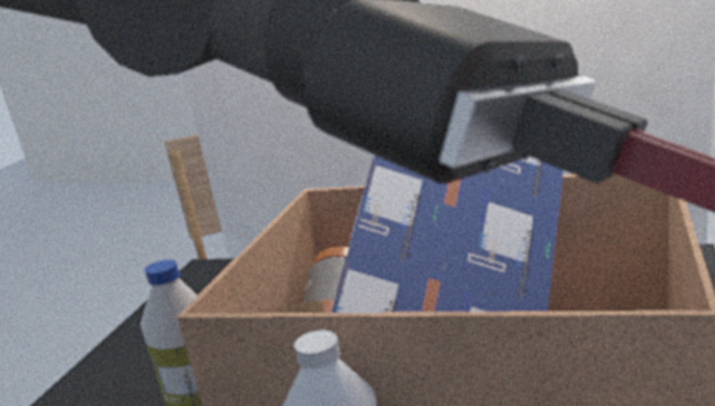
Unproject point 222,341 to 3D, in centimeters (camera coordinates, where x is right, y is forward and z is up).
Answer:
(-10.8, 58.9, -11.0)

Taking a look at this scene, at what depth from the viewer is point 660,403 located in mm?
503

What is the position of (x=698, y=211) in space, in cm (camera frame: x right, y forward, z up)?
(50.0, 106.9, -1.2)

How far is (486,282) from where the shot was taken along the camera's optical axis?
618 mm

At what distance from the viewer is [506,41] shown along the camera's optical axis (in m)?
0.240

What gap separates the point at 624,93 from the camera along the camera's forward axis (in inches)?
41.05

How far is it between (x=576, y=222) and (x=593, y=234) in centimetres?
2.3

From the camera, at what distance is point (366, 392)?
20.68 inches

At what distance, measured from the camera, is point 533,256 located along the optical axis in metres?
0.641

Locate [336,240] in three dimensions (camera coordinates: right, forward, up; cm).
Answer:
(-2.4, 86.8, -4.5)

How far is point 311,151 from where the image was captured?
1.206 metres

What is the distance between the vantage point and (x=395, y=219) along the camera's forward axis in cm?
63.1

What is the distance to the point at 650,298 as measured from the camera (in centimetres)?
78.5
